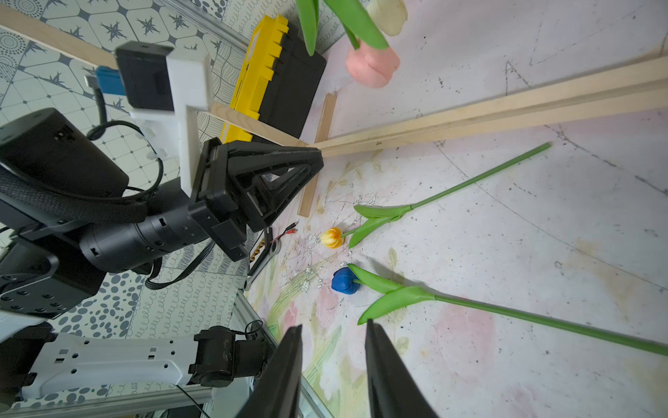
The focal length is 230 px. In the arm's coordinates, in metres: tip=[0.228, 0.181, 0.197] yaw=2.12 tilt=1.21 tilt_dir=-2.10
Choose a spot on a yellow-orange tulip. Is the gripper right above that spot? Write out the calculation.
Yellow-orange tulip: pixel (330, 238)
Going straight down, the gripper lands at: (505, 343)
Offset right in the image: about -0.206 m
Offset up in the image: about 0.142 m
Image right, in the arm's axes = (cos(yaw), sin(yaw)) = (cos(2.12), sin(2.12)) = (-0.522, 0.853)
Image up, in the arm's axes = (-sin(yaw), cos(yaw)) = (-0.853, -0.522)
Move = offset right * image right + offset up * image up = -0.206 * (-0.522, 0.853) + 0.142 * (-0.853, -0.522) = (-0.014, -0.250) m
New position = tip + move = (0.228, 0.181) + (-0.014, -0.250) = (0.214, -0.069) m
Distance to move = sqrt((-0.014)^2 + (-0.250)^2) = 0.250 m
Lined up (within 0.02 m)? 0.250 >= 0.02, so no
